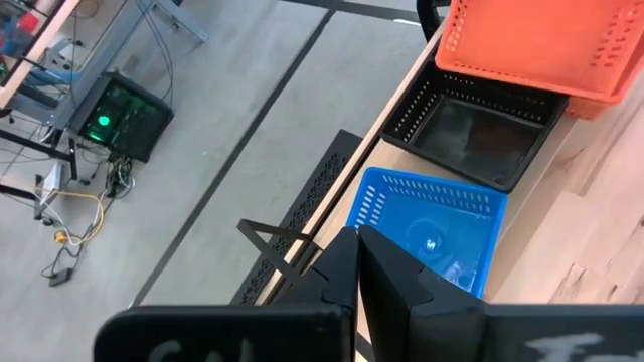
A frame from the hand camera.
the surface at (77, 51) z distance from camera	2.35 m
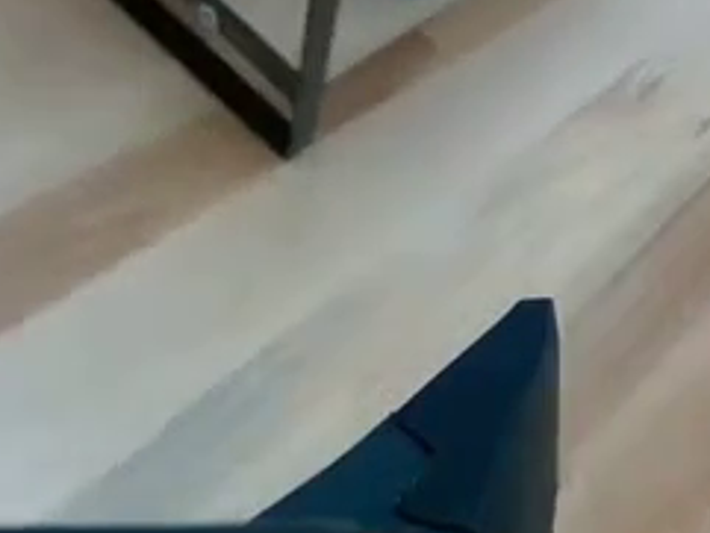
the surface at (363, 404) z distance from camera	0.28 m
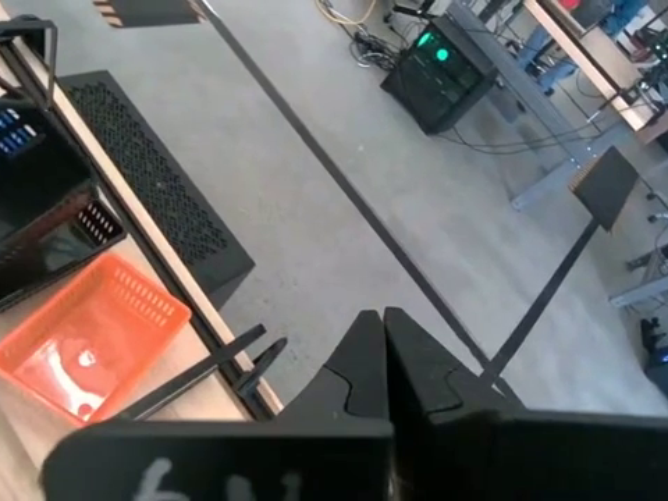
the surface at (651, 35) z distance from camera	2.44 m
